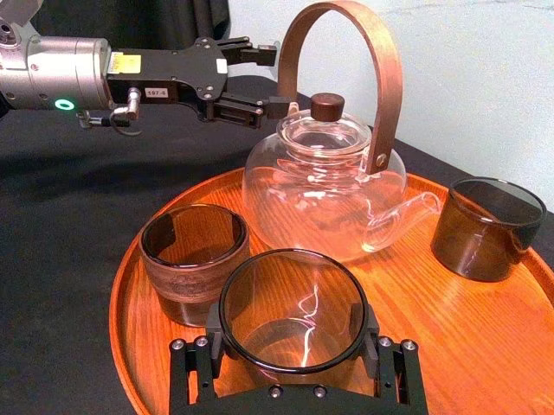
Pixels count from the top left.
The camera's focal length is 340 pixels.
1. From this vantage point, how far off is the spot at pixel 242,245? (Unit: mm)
Roughly 216 mm
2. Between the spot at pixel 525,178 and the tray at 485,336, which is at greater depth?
The spot at pixel 525,178
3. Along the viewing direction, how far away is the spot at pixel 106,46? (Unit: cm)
Roughly 27.8 cm
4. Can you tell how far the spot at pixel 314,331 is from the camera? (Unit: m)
Roughly 0.200 m
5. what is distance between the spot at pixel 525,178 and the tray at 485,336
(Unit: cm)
Roughly 24.3 cm
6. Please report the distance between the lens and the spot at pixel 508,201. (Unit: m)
Roughly 0.277 m
